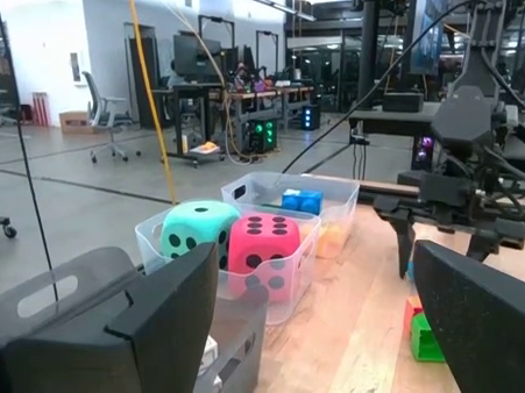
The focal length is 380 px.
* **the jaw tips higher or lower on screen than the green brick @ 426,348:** higher
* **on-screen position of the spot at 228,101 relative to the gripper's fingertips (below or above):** above
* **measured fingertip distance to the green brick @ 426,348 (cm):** 31
